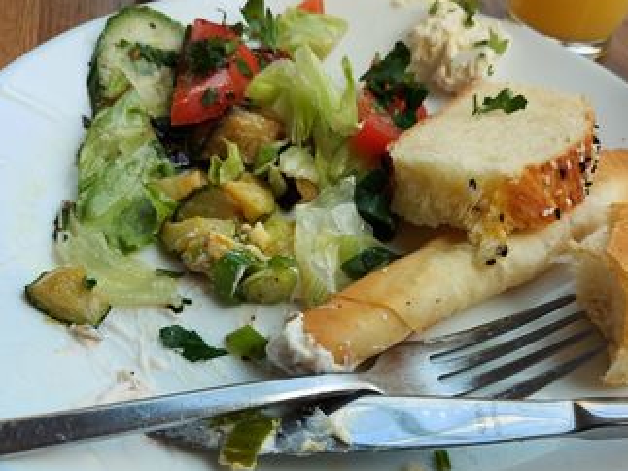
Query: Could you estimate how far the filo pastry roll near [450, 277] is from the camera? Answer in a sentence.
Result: The camera is separated from the filo pastry roll near [450, 277] by 40.9 centimetres.
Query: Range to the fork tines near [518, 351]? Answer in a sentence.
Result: From the viewpoint of this photo, the fork tines near [518, 351] are 39.9 centimetres away.
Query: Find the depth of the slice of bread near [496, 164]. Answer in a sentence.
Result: The distance from the camera to the slice of bread near [496, 164] comes out to 42.8 centimetres.
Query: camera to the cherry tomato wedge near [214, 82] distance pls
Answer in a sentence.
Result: The picture puts the cherry tomato wedge near [214, 82] at a depth of 44.6 centimetres.
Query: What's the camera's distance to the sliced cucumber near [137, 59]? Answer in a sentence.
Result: Along the camera's viewing axis, the sliced cucumber near [137, 59] is 45.6 centimetres out.
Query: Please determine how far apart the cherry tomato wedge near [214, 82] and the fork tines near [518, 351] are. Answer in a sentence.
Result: From the cherry tomato wedge near [214, 82] to the fork tines near [518, 351] it is 13.0 centimetres.
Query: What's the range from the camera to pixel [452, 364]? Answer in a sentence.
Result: The camera sees pixel [452, 364] at a depth of 38.9 centimetres.
